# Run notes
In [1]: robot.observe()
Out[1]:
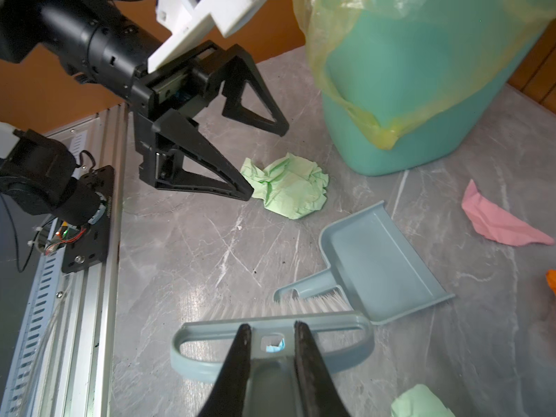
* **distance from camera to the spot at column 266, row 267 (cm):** 32.4
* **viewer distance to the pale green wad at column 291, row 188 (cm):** 35.8
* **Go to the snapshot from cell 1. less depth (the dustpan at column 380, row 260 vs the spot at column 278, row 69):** dustpan at column 380, row 260
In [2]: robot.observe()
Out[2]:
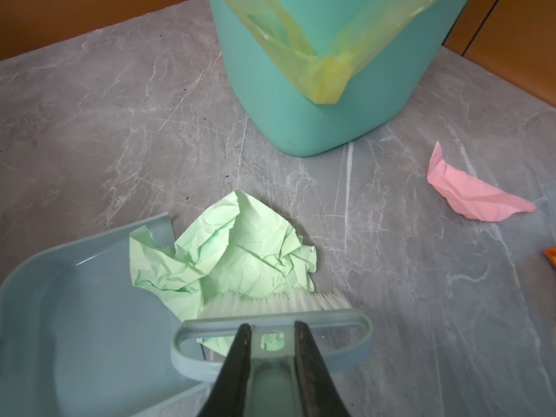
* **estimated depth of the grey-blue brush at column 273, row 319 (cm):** 9.8
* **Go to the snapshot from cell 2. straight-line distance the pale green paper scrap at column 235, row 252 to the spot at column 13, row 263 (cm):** 19.5
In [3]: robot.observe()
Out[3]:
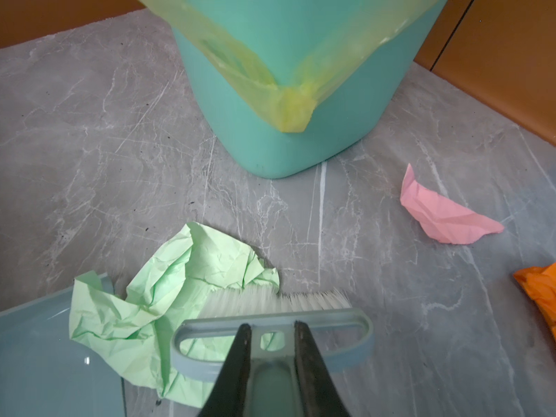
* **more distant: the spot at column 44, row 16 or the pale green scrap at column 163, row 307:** spot at column 44, row 16
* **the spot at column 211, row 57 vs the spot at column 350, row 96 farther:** spot at column 350, row 96
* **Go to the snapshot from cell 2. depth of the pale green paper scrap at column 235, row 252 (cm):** 18.6
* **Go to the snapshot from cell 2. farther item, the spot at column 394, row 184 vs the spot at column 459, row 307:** spot at column 394, row 184
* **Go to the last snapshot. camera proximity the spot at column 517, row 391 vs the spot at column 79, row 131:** spot at column 517, row 391
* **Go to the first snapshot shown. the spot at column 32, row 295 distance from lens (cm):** 36.2
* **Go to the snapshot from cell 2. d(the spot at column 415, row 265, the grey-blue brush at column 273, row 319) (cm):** 15.3
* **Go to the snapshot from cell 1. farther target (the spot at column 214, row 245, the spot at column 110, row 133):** spot at column 110, row 133
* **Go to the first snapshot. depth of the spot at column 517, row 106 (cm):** 38.3
